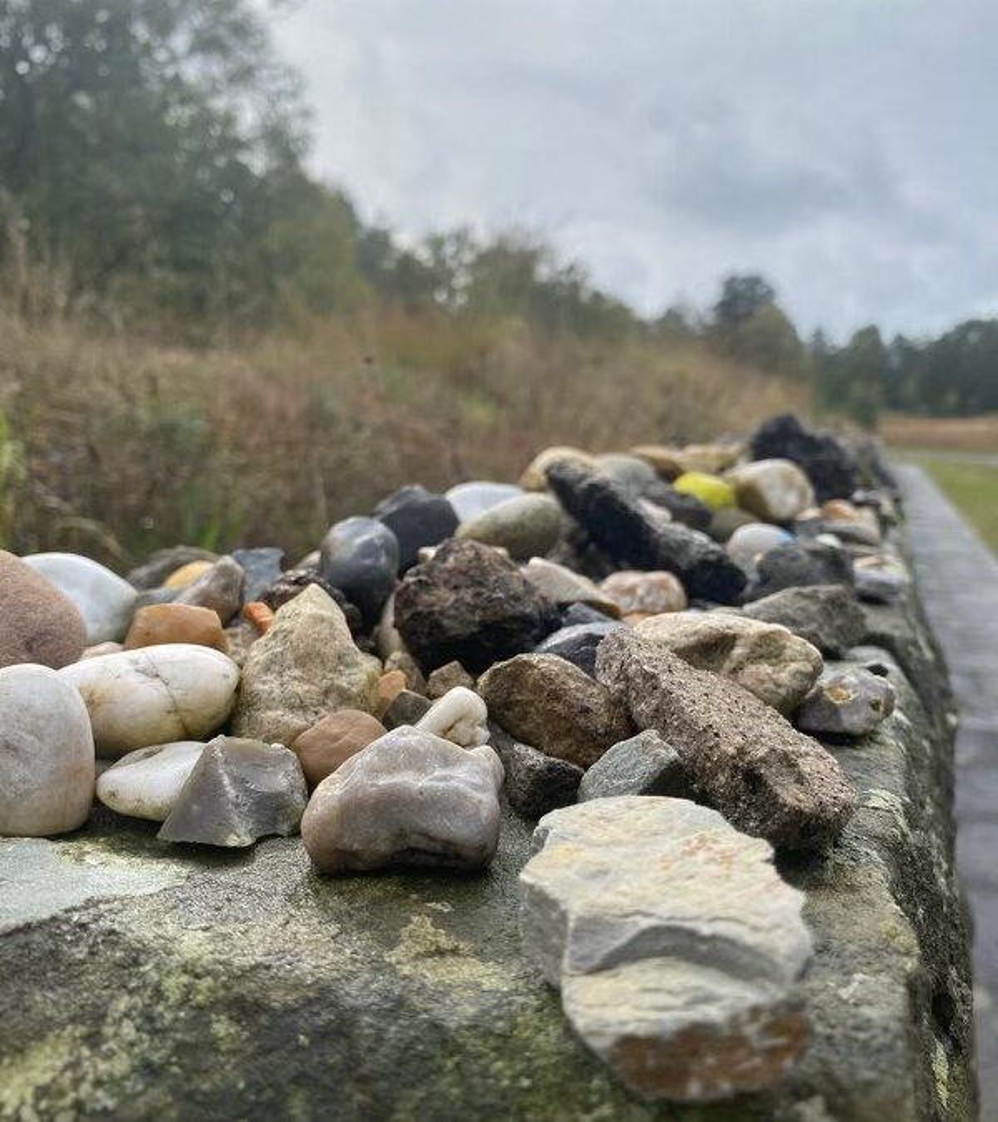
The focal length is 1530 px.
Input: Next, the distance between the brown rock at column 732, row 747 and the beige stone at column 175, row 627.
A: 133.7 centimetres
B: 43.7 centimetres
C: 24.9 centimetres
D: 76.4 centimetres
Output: C
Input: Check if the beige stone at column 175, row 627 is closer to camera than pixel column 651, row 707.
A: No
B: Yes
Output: A
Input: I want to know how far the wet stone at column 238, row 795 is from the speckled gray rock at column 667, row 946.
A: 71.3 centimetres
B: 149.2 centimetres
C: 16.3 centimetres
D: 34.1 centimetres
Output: C
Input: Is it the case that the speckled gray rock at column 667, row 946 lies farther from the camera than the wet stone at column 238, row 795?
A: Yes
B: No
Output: B
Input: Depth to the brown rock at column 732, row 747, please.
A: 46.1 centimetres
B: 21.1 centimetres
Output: A
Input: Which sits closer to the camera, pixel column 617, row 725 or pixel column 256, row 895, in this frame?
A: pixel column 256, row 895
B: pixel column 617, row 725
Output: A
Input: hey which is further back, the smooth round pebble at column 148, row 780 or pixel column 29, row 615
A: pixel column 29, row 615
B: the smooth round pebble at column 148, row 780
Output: A
